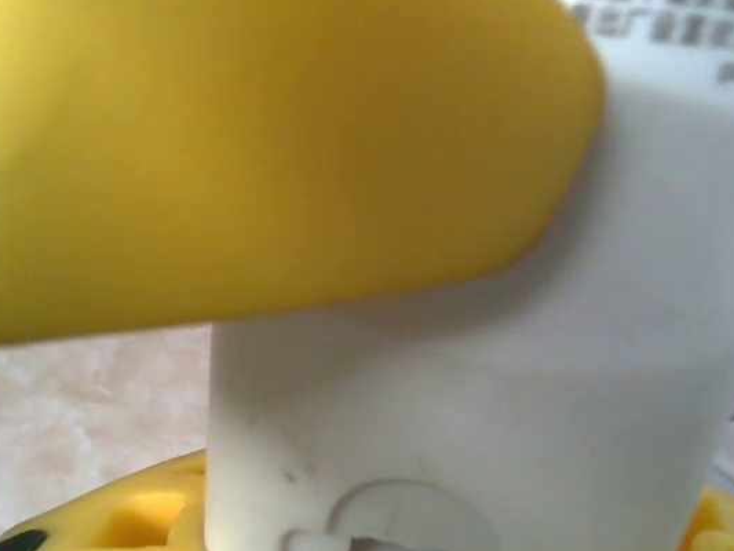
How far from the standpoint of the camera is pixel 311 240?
0.03m

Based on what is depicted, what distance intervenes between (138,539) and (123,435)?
0.37 metres

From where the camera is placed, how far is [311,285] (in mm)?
35

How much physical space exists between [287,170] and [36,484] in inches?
16.16

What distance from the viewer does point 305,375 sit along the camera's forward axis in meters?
0.05

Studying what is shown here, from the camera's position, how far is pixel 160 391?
427 millimetres

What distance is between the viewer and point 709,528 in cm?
6.7

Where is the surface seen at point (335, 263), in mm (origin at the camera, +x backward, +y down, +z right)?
(-35, -1, -2)

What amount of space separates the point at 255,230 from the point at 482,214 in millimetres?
16

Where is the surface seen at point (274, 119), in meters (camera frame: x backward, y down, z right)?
(-0.031, -0.009, -0.005)

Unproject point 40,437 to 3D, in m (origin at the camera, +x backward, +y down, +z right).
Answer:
(-0.376, 0.114, -0.230)

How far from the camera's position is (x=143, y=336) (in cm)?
46.5

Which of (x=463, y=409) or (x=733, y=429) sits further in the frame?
(x=733, y=429)

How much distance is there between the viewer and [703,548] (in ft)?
0.21

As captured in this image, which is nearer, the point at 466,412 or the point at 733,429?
the point at 466,412

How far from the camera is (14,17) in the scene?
0.03 metres

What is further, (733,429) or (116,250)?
(733,429)

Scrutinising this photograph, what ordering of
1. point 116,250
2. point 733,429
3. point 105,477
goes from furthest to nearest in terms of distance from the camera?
point 733,429 > point 105,477 > point 116,250

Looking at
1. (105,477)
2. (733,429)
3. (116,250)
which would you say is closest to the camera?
(116,250)

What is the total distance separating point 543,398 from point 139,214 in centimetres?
3.4

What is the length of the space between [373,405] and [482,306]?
0.01m

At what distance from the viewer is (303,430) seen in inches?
2.01

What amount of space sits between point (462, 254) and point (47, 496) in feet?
1.32
